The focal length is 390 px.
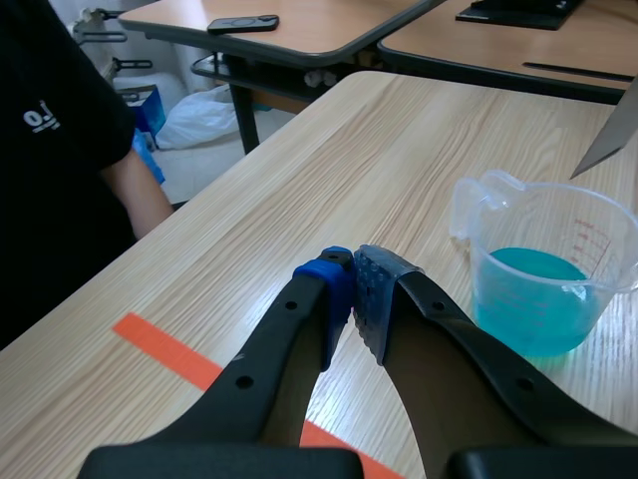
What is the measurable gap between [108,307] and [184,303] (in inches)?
2.68

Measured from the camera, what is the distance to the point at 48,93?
42.3 centimetres

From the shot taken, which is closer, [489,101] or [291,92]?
[489,101]

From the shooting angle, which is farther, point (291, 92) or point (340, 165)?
point (291, 92)

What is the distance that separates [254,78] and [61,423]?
1.015 meters

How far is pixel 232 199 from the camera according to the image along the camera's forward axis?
429 millimetres

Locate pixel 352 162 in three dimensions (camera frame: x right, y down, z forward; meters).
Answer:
(0.035, -0.099, 0.460)

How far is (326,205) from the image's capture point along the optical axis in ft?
1.336

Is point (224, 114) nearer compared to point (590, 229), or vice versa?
point (590, 229)

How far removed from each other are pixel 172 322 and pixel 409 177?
0.922 ft

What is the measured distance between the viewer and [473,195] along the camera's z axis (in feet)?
0.961

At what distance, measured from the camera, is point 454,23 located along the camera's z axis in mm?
810

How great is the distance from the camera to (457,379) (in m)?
0.070

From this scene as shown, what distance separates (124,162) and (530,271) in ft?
1.754

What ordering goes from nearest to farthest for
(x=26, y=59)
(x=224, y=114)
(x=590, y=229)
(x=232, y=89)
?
(x=590, y=229) → (x=26, y=59) → (x=232, y=89) → (x=224, y=114)

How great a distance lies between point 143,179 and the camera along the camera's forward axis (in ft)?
1.891

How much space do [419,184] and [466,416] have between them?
1.230ft

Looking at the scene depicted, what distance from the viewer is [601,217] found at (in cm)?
24.7

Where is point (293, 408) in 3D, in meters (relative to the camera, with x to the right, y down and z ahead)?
(-0.005, 0.031, 0.075)

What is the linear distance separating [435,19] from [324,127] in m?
0.518

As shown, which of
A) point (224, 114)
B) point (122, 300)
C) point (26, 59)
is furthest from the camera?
point (224, 114)

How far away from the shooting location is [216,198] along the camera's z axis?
0.432m

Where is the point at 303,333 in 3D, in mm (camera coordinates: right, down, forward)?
(-4, 18, 81)
